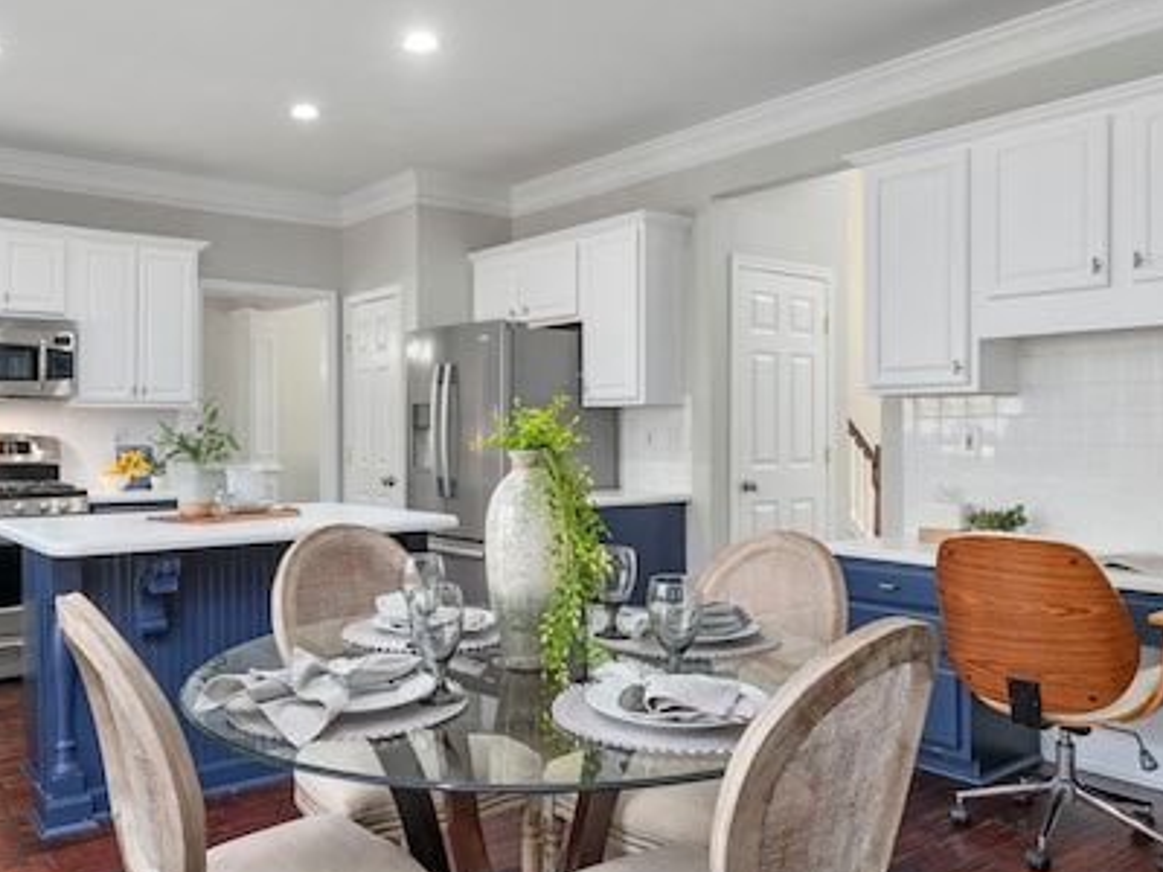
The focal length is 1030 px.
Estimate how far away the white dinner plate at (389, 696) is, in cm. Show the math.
Endpoints: (343, 712), (435, 680)
True size ~ 15.6 cm
Apparent size = sqrt((435 - 343)**2 + (712 - 680)**2) = 97 px
Distance from the camera = focal length * true size / apparent size = 1030 * 15.6 / 97 = 165.6 cm
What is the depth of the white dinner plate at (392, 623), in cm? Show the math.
Endpoints: (367, 621), (494, 621)
True size ~ 27.3 cm
Apparent size = 494 - 367 = 127 px
Distance from the camera = focal length * true size / apparent size = 1030 * 27.3 / 127 = 221.4 cm
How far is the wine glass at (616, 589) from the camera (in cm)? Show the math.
Endpoints: (620, 544), (615, 634)
True size ~ 18.5 cm
Apparent size = sqrt((620 - 615)**2 + (634 - 544)**2) = 90 px
Distance from the camera = focal length * true size / apparent size = 1030 * 18.5 / 90 = 211.7 cm
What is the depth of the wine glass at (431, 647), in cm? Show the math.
Endpoints: (430, 583), (449, 695)
True size ~ 19.7 cm
Apparent size = sqrt((449 - 430)**2 + (695 - 583)**2) = 114 px
Distance from the camera = focal length * true size / apparent size = 1030 * 19.7 / 114 = 178.0 cm
